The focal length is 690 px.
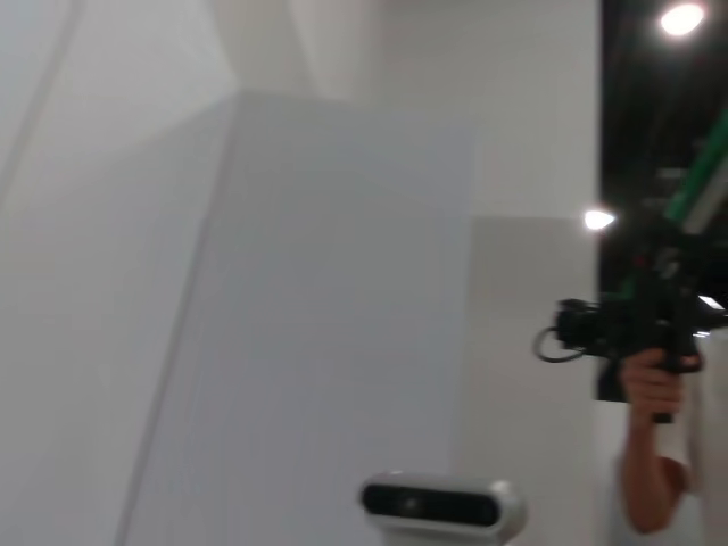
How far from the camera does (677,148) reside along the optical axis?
433.1 centimetres

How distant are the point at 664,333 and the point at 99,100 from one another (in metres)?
0.691

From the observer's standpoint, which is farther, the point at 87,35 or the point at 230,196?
the point at 230,196

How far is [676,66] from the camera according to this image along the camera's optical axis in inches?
147.29

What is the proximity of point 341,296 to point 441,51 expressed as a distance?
162.4 cm

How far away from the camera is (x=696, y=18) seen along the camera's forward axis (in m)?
3.288

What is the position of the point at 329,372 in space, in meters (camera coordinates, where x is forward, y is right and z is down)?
(0.904, -0.035, 0.126)

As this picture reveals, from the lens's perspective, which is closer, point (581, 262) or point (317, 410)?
point (317, 410)

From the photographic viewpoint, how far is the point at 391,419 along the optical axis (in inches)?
34.46

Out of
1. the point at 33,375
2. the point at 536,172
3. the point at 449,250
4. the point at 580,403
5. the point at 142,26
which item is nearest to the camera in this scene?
the point at 33,375

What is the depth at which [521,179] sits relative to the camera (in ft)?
6.787

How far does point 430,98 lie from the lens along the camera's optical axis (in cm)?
225.0

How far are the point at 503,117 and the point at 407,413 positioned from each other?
152.1 cm

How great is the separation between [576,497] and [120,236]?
1297 mm

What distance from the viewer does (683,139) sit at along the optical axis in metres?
4.244

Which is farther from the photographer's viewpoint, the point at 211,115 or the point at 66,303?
the point at 211,115

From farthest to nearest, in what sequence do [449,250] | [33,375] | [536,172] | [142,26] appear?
[536,172], [449,250], [142,26], [33,375]

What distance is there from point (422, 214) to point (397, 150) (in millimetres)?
116

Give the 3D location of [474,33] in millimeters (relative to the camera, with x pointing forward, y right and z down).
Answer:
(2359, 401, -821)

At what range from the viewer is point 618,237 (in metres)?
5.014

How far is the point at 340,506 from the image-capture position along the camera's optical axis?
83.6cm

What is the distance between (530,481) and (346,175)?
100.3cm

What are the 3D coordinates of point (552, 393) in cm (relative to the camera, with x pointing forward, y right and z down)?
(176.0, 49.5, 29.6)
